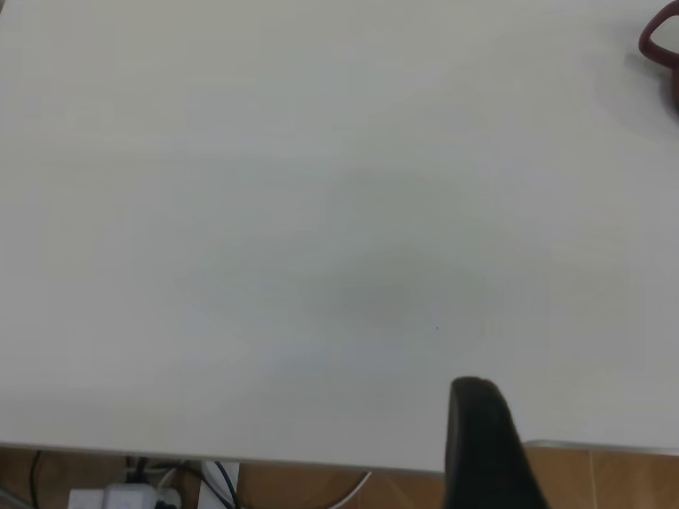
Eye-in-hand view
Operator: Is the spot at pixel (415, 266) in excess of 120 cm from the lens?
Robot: No.
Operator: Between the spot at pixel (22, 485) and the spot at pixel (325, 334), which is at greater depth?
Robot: The spot at pixel (22, 485).
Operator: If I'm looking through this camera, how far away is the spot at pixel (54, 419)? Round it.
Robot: ~46 cm.
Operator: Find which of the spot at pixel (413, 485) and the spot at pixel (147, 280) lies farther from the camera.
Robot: The spot at pixel (413, 485).
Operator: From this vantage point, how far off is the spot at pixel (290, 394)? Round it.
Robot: ~47 cm.
